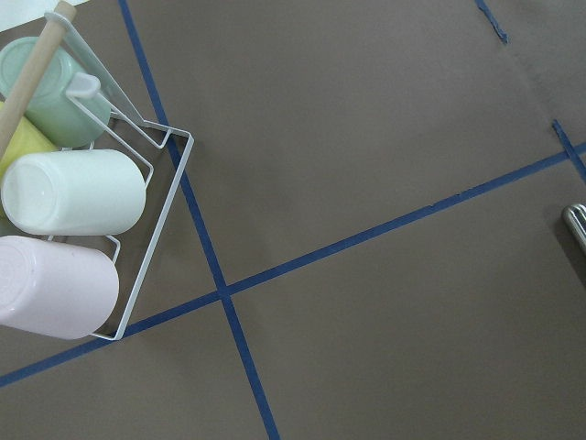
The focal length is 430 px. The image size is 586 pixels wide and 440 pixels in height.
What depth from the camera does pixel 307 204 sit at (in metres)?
0.452

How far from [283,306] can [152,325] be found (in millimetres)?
132

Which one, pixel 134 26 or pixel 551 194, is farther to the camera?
pixel 134 26

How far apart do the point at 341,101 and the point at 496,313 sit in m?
0.276

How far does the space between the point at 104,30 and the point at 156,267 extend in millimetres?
296

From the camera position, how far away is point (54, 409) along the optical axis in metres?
0.409

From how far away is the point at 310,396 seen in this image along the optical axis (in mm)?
407

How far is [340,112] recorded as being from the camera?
47.7 centimetres

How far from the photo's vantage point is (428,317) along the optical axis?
1.385 feet

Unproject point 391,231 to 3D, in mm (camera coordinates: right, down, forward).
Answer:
(102, 9, 443)

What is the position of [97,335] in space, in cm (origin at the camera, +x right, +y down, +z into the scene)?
(-19.1, 11.0, 41.6)

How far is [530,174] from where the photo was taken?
0.455 m

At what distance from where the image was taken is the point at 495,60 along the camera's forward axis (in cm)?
48.8

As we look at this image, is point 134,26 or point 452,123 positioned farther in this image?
point 134,26

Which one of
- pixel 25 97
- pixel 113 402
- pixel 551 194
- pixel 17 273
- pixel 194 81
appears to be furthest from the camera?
pixel 194 81

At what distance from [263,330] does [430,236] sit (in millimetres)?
196

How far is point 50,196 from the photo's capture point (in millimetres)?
294

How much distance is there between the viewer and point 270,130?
47.3cm

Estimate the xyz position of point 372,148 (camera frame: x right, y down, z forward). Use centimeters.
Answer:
(8.6, -8.1, 46.6)

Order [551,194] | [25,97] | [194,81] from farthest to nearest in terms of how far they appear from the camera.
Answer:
[194,81] → [551,194] → [25,97]

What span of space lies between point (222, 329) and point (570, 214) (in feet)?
1.224

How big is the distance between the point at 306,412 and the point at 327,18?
0.434 m

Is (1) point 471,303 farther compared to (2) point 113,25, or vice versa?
(2) point 113,25
